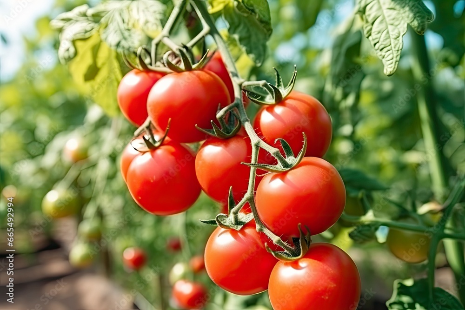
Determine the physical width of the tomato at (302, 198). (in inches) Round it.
2 in

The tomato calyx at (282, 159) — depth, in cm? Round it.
Estimated at 39 cm.

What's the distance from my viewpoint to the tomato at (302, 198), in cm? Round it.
38 cm.

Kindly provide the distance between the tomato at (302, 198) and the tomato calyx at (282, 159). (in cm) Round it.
That's roughly 3 cm.

